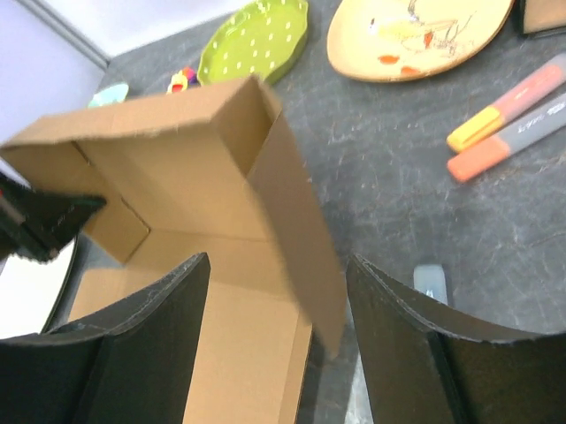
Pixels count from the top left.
<question>Which side of the bird plate at (382, 40) do I nudge, left or right, so it ends up farther from the middle of the image?</question>
<answer>Left.</answer>
<question>To find the bird plate at (382, 40) in a copy of this photo flipped top-to-bottom, should you look on the left or right?</question>
<answer>Right.</answer>
